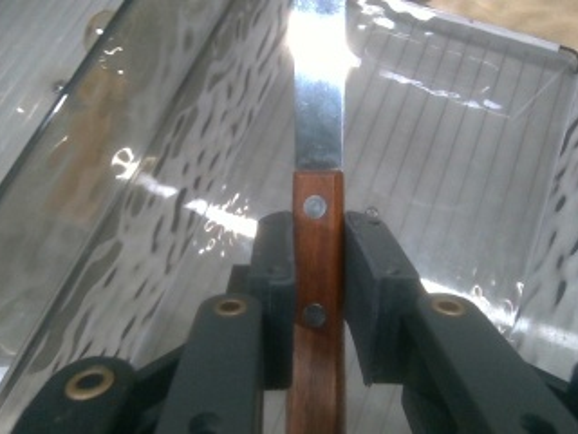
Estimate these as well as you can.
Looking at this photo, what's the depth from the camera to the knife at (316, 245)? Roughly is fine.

87 millimeters

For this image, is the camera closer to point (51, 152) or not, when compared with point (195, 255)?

yes

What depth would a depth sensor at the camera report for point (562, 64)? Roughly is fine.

211 millimeters

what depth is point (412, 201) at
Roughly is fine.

192 millimeters

